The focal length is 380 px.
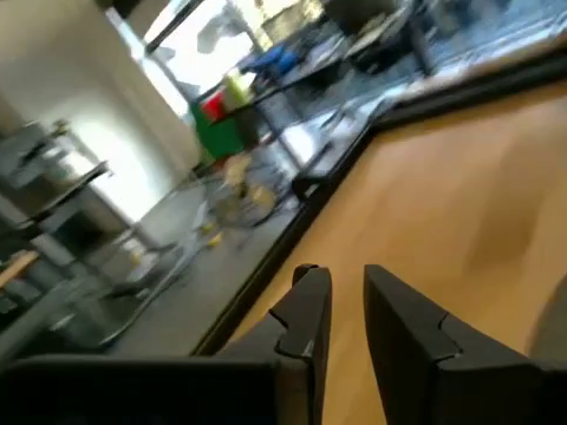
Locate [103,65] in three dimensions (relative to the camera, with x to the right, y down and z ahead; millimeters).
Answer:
(-1924, -1579, 4253)

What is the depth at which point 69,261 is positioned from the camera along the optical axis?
10.249 feet

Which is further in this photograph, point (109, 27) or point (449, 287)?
point (109, 27)

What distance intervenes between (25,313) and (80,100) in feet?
8.048

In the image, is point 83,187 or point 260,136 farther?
point 260,136

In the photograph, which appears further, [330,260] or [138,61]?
[138,61]

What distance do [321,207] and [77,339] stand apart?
273.1 cm

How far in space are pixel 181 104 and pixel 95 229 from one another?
1650mm

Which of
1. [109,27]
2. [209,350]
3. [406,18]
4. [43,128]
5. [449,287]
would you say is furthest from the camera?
[109,27]

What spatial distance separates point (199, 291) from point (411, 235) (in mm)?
2378

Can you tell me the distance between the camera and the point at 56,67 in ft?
13.211

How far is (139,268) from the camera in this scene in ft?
10.857

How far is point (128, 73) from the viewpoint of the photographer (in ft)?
14.386

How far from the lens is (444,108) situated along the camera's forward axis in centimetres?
53.7

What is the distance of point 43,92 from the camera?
3975 mm

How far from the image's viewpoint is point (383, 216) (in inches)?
17.21

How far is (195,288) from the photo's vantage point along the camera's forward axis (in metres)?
2.661

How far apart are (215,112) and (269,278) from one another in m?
2.280

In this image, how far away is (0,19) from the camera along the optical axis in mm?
3772

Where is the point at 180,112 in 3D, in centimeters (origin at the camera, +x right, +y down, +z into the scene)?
(-117.3, -114.3, 448.7)

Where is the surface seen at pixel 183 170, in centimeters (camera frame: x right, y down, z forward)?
(-119.8, -50.8, 474.7)

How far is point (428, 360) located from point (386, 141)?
568 millimetres

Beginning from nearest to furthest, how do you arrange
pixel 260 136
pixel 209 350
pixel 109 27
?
pixel 209 350 < pixel 260 136 < pixel 109 27
